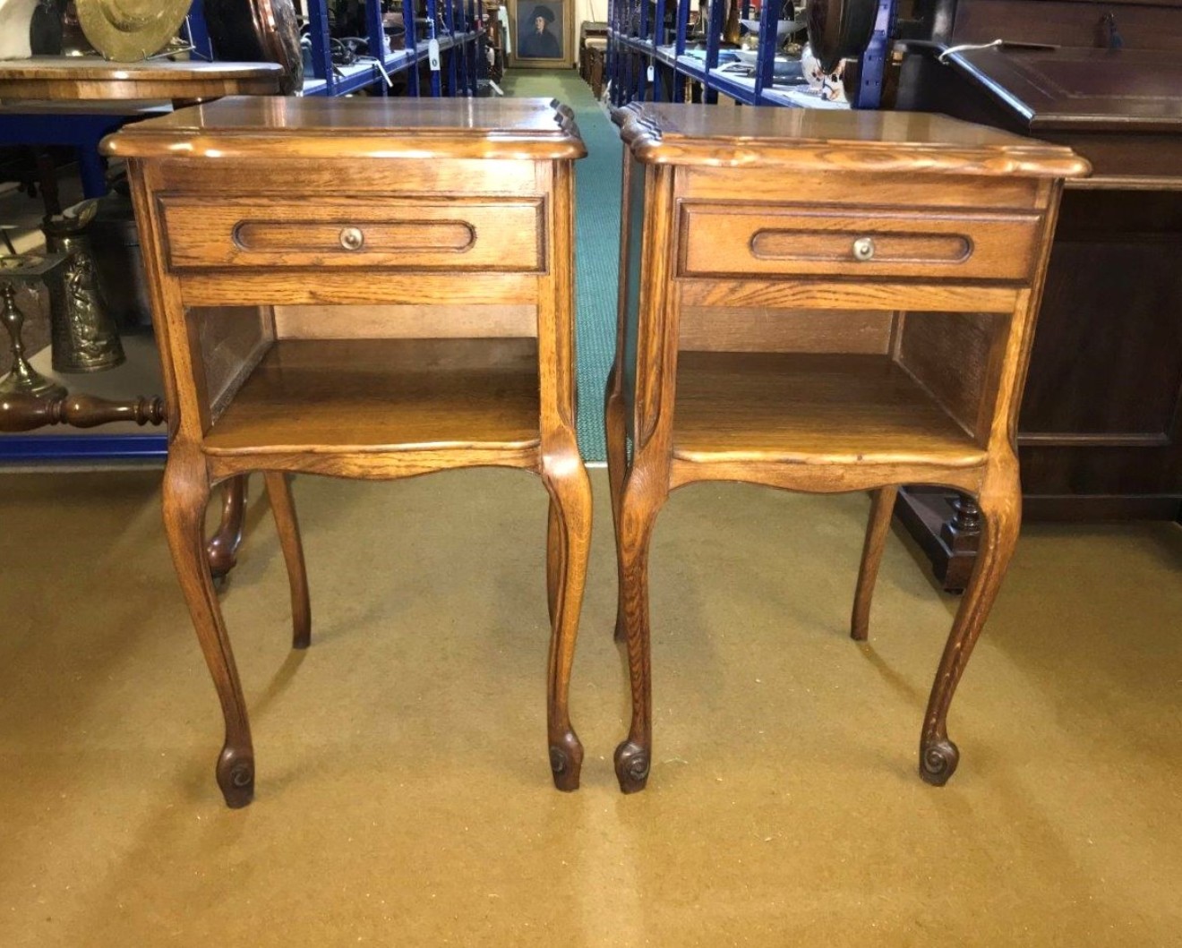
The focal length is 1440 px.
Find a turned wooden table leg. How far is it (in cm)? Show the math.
Pixel: (209, 613)
Opposite edges: (174, 443), (244, 805)
Apparent size = √((244 − 174)² + (805 − 443)²) = 369 px
Real size ≈ 35.7 cm
Distance from the camera = focal length × real size ÷ apparent size = 1440 × 35.7 ÷ 369 = 139.3 cm
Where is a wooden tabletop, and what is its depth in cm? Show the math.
Pixel: (359, 129)
Opposite edges: (104, 143), (576, 129)
Apparent size = √((576 − 104)² + (143 − 129)²) = 472 px
Real size ≈ 40.7 cm
Distance from the camera = focal length × real size ÷ apparent size = 1440 × 40.7 ÷ 472 = 124.2 cm
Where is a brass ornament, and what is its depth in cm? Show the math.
Pixel: (81, 298)
Opposite edges: (70, 209), (89, 371)
Apparent size = √((89 − 70)² + (371 − 209)²) = 163 px
Real size ≈ 25.0 cm
Distance from the camera = focal length × real size ÷ apparent size = 1440 × 25.0 ÷ 163 = 220.9 cm
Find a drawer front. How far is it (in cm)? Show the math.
Pixel: (355, 234)
Opposite edges: (167, 231), (543, 234)
Apparent size = √((543 − 167)² + (234 − 231)²) = 376 px
Real size ≈ 33.0 cm
Distance from the camera = focal length × real size ÷ apparent size = 1440 × 33.0 ÷ 376 = 126.4 cm
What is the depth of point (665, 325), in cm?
130.7
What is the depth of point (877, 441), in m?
1.38
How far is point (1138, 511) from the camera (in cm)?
208.5
